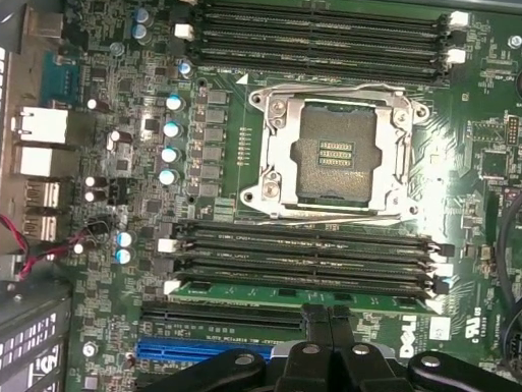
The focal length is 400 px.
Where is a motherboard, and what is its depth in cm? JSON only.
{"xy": [490, 157], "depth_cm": 23.1}
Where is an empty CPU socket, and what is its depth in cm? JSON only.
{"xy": [334, 157], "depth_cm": 22.7}
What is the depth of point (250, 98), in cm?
22.8
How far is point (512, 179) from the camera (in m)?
0.232
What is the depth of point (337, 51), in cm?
22.8
